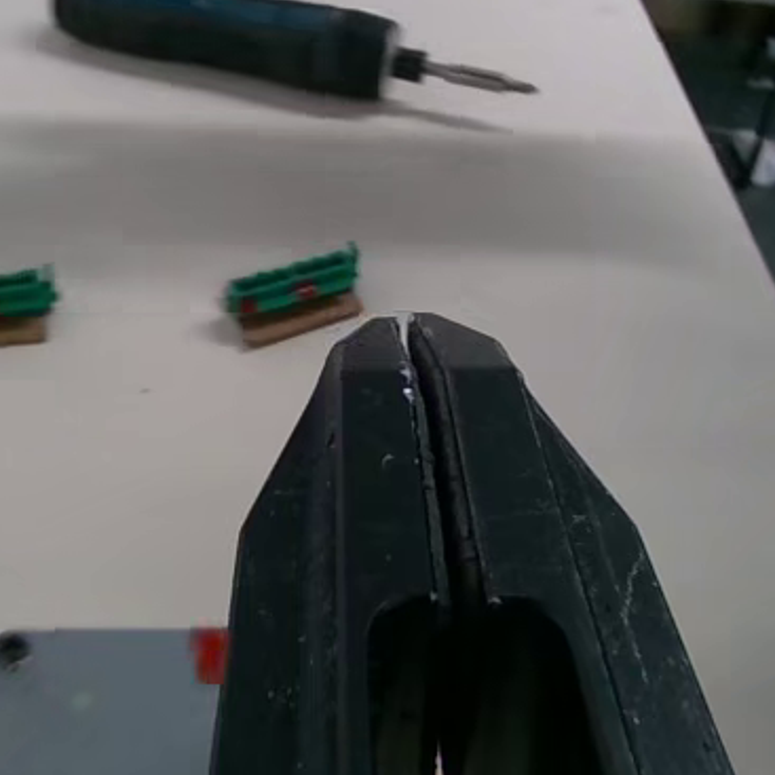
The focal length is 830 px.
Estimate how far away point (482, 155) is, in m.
0.36
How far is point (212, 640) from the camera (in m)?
0.15
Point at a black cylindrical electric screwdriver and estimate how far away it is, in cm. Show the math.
Position in the image: (341, 51)
Endpoints: (286, 83), (301, 2)
Size in the image = √((301 − 286)² + (83 − 2)²) = 82 px
Physical size ≈ 3.7 cm
Distance from the camera = focal length × physical size / size in the image = 830 × 3.7 / 82 = 37.5 cm
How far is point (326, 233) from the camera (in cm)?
31.4
